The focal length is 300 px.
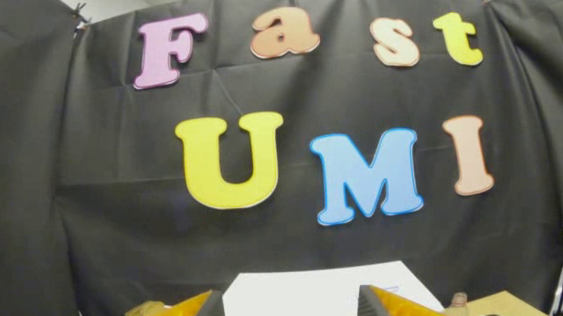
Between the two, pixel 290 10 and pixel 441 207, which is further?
pixel 290 10

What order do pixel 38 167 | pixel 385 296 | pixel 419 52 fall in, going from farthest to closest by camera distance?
1. pixel 419 52
2. pixel 38 167
3. pixel 385 296

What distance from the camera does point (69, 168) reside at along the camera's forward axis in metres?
0.822

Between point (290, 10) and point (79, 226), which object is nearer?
point (79, 226)

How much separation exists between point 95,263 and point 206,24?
3.516ft

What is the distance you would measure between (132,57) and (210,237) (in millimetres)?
820

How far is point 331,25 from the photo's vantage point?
1000 mm

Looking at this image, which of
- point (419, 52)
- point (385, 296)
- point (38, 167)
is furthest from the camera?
point (419, 52)

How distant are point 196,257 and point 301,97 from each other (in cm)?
67.8

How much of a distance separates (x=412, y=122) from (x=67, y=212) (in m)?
1.250

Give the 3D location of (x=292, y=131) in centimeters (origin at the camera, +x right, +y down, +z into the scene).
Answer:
(3.3, -9.5, 92.9)

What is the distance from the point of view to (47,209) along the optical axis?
2.390 feet

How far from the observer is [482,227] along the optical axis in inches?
32.31

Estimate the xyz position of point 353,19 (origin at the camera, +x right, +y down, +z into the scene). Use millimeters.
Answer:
(279, -617, 1003)

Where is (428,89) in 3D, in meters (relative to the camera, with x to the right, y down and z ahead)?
(0.540, -0.290, 0.953)

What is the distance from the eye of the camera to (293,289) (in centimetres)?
58.3

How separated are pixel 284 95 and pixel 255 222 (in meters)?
0.475

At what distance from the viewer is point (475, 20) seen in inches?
39.62

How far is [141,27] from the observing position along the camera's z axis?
0.985 metres

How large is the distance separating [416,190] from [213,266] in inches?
28.07

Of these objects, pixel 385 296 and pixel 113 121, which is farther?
pixel 113 121

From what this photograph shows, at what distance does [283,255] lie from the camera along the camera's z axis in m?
0.858

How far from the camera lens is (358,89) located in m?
0.949
